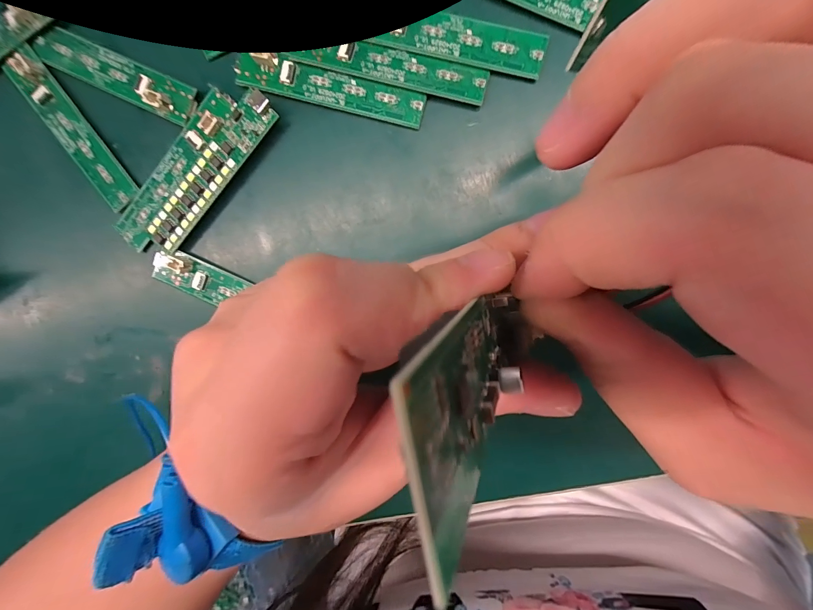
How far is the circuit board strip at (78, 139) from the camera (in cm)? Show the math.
Endpoints: (12, 53), (129, 203)
Physical span ≈ 8.9 cm
Apparent span = √((129 - 12)² + (203 - 53)²) = 190 px
Focal length ≈ 350 px
Depth = focal length · physical span / apparent span = 350 · 8.9 / 190 = 16.4 cm
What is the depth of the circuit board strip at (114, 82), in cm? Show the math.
Endpoints: (36, 37), (193, 110)
Physical span ≈ 7.9 cm
Apparent span = √((193 - 36)² + (110 - 37)²) = 173 px
Depth = focal length · physical span / apparent span = 350 · 7.9 / 173 = 16.0 cm
